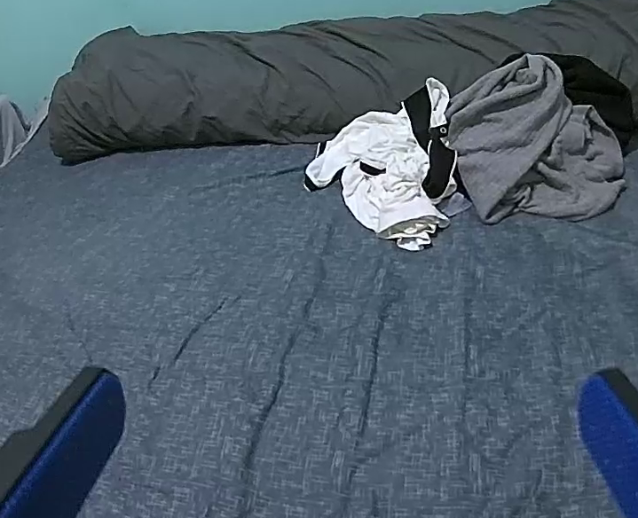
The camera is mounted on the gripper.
[request] distance the spot at pixel (374, 121) and the spot at pixel (120, 79)
1: 335 millimeters
2: 101 millimeters
3: 184 millimeters
4: 609 millimeters
[reply] 4
[request] Distance, the spot at pixel (153, 132) to the spot at pixel (366, 413)?
1: 494 millimeters
2: 848 millimeters
[reply] 2
[request] Is distance camera to the spot at pixel (153, 132) smaller than 2000 millimeters?
1: Yes
2: No
[reply] 1
[request] dist the spot at pixel (547, 69) to the spot at pixel (277, 429)?
1: 711 millimeters
2: 1169 millimeters
[reply] 1
[request] depth of the spot at pixel (120, 79)
1: 1755 millimeters
2: 1160 millimeters
3: 2656 millimeters
[reply] 2
